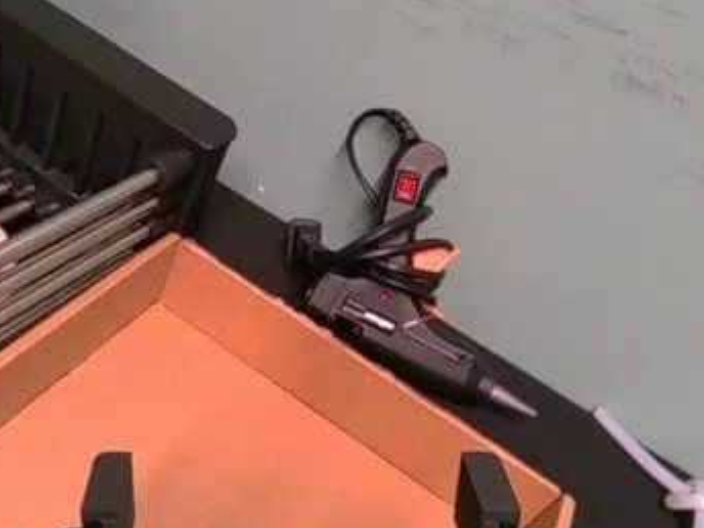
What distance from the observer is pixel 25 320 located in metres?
0.290

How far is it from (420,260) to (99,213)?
165mm

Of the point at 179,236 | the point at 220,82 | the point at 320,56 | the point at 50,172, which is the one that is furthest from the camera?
the point at 220,82

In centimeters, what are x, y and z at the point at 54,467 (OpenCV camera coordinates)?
(-10.9, 7.5, 28.8)

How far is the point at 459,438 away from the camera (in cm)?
33.8

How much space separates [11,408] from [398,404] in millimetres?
155

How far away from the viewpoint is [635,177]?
1.231 feet

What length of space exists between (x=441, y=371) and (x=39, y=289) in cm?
19.2

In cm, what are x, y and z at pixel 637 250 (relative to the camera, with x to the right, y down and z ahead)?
(13.2, -0.7, 38.9)

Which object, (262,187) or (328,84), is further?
(262,187)

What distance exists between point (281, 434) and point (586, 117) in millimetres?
196

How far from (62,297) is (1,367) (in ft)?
0.162

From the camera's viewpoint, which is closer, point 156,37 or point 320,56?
point 320,56

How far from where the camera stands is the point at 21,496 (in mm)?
274

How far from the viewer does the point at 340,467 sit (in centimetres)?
34.4

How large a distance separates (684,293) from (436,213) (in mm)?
121

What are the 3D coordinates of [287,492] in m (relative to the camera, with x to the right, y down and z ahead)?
(-0.026, 0.091, 0.323)

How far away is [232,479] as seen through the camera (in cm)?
31.7

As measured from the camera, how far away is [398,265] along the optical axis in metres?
0.391

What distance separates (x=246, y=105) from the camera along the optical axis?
17.53 inches

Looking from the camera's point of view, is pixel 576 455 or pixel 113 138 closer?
pixel 113 138

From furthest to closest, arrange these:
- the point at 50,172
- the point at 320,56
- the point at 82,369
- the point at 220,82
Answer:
the point at 220,82
the point at 320,56
the point at 50,172
the point at 82,369

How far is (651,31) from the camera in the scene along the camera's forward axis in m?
0.348
